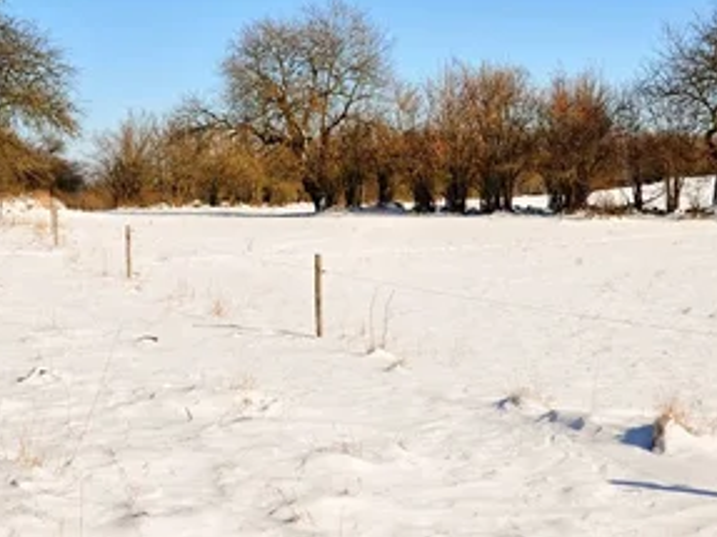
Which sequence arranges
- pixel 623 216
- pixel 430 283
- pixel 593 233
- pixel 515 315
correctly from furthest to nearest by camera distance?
1. pixel 623 216
2. pixel 593 233
3. pixel 430 283
4. pixel 515 315

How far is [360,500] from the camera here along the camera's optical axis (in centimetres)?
638

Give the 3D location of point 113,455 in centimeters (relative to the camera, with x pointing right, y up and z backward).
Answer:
(-182, -139, -723)

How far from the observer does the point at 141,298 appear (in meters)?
16.5

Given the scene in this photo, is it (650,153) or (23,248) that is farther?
(650,153)

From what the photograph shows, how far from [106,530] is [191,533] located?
0.50 metres

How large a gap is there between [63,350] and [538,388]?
548 centimetres

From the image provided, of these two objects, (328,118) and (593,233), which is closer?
(593,233)

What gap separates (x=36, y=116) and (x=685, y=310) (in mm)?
24017

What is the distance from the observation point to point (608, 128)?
43177mm

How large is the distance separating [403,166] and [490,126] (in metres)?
4.99

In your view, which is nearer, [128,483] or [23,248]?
[128,483]

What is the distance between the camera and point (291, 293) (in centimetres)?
1861

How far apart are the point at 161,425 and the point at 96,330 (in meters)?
5.14

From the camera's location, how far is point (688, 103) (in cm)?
4291

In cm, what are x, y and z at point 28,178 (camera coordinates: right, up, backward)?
(-1315, 359, -3865)

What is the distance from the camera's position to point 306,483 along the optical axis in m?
6.71

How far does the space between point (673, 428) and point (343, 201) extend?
143 feet

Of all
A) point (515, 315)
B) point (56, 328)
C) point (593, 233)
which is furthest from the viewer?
point (593, 233)

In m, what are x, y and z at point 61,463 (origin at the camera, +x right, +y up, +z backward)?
(-2.13, -1.39, -6.96)

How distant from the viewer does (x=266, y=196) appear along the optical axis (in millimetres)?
66844

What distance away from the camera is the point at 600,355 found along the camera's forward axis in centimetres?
1248

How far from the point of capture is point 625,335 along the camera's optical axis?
555 inches
